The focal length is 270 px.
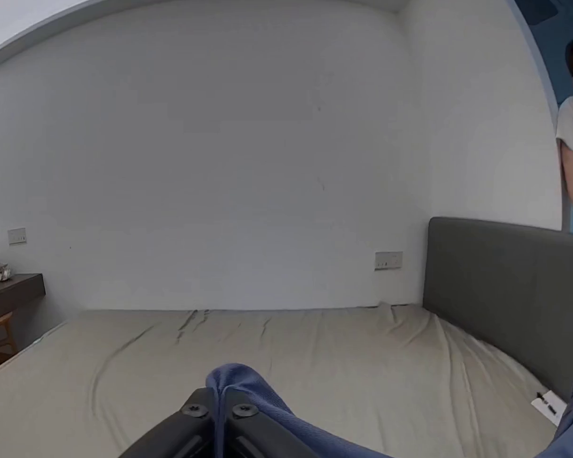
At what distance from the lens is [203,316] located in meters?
1.204

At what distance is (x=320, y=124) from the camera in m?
1.328

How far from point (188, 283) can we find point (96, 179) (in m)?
0.748

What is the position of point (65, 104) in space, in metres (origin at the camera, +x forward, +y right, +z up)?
(1.079, -1.175, 0.786)

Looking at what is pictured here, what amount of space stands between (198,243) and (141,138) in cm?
62.2

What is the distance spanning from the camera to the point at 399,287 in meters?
1.457

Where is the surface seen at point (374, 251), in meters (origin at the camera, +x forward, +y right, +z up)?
(1.414, 0.478, -0.106)

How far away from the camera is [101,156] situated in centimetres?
114.4

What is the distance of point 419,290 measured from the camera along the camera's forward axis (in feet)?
4.866

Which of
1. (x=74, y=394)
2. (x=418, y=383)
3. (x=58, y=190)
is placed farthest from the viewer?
(x=58, y=190)

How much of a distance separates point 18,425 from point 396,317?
1569 millimetres

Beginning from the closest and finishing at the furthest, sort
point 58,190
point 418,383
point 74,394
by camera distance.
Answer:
point 74,394 < point 418,383 < point 58,190

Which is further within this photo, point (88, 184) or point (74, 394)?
point (88, 184)

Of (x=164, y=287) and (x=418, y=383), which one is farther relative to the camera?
(x=164, y=287)

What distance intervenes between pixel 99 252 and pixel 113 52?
1.173 meters

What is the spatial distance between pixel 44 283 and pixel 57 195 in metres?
0.548

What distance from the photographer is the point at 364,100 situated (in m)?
1.361

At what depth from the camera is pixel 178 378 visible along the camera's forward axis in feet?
2.263

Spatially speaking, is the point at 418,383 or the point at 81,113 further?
the point at 81,113

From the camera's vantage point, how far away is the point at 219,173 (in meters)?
1.258

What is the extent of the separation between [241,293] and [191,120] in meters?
0.909

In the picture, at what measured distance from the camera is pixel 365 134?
137.0 cm

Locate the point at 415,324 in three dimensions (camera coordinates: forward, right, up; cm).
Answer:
(116.3, 63.7, -42.3)
